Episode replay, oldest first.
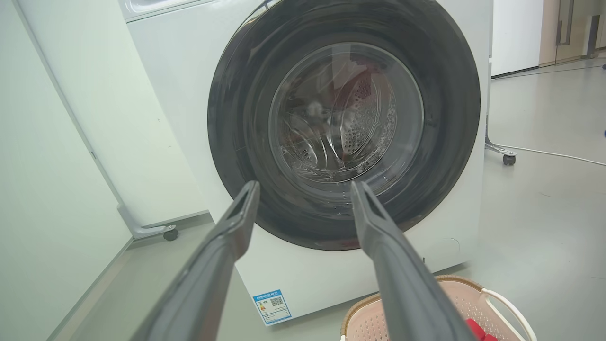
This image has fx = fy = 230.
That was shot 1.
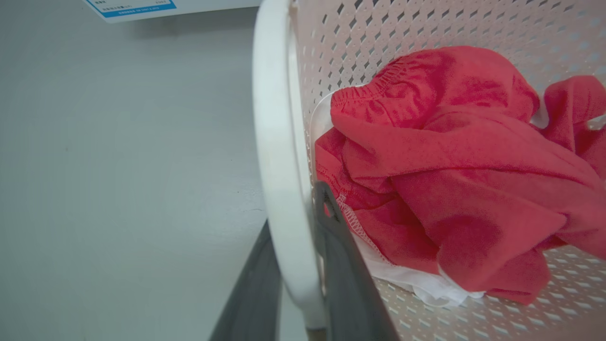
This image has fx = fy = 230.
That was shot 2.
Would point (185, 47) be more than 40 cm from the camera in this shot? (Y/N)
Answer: N.
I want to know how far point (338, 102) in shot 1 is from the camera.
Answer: 44.1 cm.
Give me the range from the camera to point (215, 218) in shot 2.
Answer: 23.3 cm.
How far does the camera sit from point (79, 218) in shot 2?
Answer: 22.7 cm.
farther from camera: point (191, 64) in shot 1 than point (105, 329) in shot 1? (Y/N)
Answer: N.
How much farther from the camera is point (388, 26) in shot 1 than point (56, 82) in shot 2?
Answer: 11.7 cm.
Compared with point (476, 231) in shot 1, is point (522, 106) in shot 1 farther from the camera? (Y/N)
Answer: Y.
